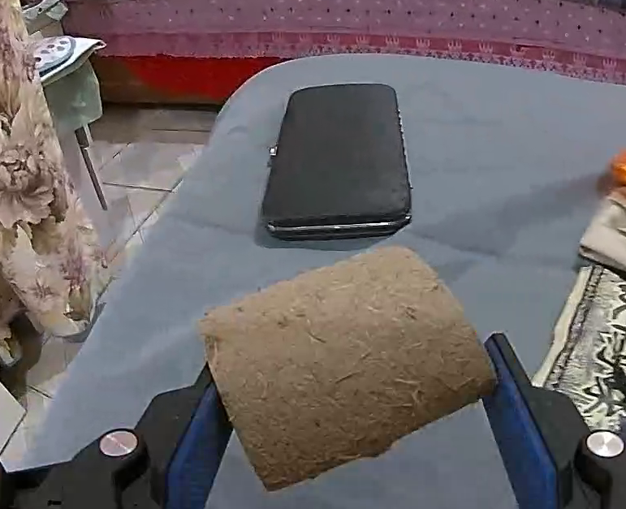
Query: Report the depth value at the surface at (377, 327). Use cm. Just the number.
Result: 10.4
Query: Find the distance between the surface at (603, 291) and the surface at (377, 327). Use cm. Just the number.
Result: 15.6
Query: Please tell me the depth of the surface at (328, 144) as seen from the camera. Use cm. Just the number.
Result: 30.8
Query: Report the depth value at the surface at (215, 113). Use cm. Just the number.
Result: 150.1
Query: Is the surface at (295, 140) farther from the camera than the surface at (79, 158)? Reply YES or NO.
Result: NO.
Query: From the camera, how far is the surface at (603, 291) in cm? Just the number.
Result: 20.3
